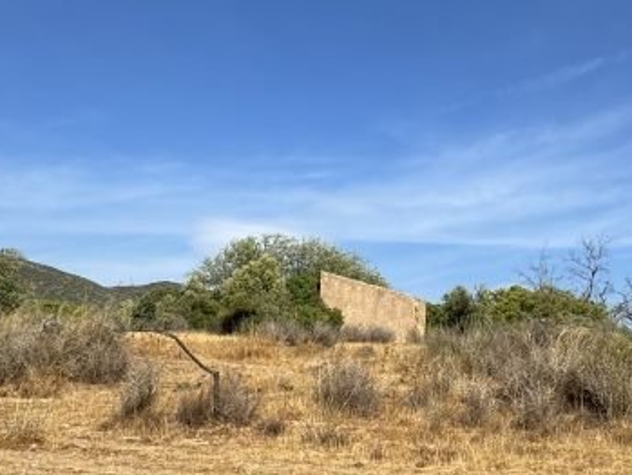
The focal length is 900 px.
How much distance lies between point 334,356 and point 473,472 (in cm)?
1101

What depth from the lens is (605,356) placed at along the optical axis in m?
12.0

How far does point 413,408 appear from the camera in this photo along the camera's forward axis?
11.6m

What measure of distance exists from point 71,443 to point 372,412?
3710 millimetres

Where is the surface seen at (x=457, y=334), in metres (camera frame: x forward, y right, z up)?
(19.46, 3.13, -2.13)

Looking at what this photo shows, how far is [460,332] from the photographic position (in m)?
20.3

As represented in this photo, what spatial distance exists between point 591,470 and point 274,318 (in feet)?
70.5

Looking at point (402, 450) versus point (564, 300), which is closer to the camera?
point (402, 450)

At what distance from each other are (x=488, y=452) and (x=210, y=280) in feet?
166

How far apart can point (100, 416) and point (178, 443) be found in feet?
6.42

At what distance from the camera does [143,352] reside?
58.9ft

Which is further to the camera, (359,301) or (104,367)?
(359,301)

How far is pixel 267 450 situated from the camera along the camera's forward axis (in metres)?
9.15

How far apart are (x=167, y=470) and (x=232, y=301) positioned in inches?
1005

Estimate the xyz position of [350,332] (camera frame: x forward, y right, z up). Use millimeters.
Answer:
(25902, 1063, -2740)

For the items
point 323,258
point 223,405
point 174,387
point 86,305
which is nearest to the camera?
point 223,405

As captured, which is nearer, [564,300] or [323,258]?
[564,300]

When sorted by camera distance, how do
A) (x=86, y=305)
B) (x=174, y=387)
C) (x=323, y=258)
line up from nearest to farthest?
1. (x=174, y=387)
2. (x=86, y=305)
3. (x=323, y=258)

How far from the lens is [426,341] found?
65.8ft

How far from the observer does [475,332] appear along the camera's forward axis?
18107 mm

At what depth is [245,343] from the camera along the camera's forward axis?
21153 millimetres

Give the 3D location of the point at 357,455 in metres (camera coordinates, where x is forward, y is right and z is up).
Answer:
(8.70, 0.43, -2.11)

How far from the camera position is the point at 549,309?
20420mm
